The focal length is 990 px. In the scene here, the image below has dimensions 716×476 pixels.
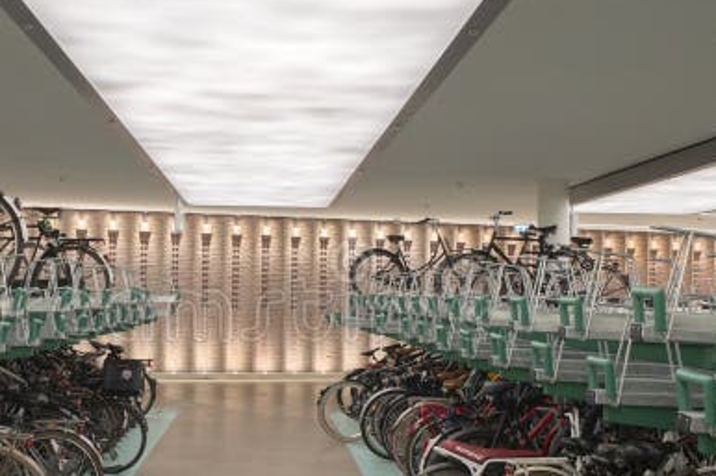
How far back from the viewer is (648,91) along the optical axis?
794 centimetres

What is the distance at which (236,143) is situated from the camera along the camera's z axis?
10.6m

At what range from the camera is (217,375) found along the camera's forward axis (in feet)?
61.9

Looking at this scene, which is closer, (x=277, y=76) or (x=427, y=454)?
(x=427, y=454)

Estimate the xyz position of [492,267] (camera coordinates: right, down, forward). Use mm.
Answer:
(946, 219, 7285)

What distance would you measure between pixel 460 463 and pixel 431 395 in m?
3.43

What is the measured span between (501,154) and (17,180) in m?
6.78

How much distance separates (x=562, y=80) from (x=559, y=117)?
4.82 feet

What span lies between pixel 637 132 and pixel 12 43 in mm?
5908

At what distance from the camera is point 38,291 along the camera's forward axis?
27.8ft

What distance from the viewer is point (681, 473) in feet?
11.9

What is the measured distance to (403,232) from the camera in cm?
1975

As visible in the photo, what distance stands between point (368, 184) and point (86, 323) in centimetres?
569

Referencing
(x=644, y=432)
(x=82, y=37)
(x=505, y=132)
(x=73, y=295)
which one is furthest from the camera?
(x=505, y=132)

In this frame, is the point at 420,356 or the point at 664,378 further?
the point at 420,356

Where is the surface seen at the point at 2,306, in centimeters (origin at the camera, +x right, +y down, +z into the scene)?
(-202, 39, 547)

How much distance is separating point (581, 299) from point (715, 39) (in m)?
2.83

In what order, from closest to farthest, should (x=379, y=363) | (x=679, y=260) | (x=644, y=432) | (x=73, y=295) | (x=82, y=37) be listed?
(x=679, y=260) → (x=644, y=432) → (x=82, y=37) → (x=73, y=295) → (x=379, y=363)

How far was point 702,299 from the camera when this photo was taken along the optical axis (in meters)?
4.92

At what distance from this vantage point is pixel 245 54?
7036mm

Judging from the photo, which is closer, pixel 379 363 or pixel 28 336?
pixel 28 336

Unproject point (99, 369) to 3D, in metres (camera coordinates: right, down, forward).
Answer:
(-2.74, 1.40, 10.25)

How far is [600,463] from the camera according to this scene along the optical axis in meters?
4.68
